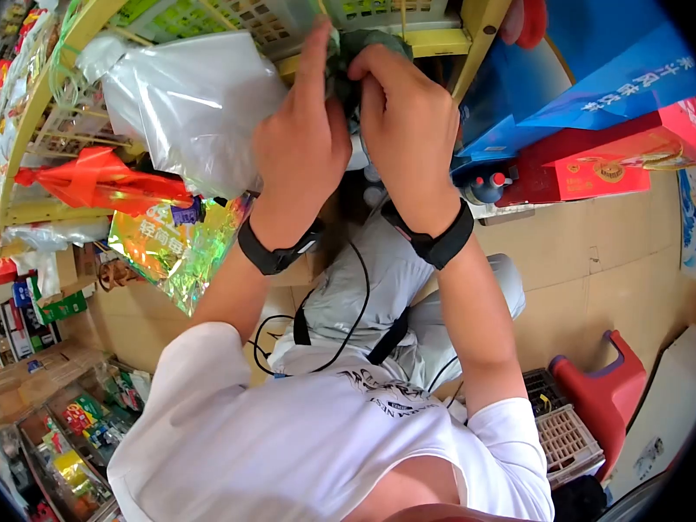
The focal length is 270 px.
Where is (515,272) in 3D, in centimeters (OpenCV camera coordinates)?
(35.9, 3.0, 49.2)

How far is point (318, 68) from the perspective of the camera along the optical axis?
5.60 inches

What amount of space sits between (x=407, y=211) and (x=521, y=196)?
0.457 metres

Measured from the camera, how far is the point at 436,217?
0.696ft

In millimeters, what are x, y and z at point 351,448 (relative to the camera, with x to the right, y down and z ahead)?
(6, 157, 183)

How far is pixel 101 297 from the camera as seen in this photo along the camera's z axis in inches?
54.86

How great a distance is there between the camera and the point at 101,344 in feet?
4.258

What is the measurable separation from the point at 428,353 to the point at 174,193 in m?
0.551

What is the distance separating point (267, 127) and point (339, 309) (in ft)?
1.171

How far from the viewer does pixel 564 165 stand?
0.321 m

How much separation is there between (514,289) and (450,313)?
331 mm

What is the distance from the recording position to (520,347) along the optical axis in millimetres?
807

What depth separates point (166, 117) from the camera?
0.151m

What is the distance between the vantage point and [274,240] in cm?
24.7

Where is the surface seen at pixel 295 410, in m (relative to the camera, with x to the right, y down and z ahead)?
(-0.047, 0.142, 0.222)

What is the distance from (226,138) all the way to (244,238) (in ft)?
0.337

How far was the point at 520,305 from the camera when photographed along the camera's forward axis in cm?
51.0
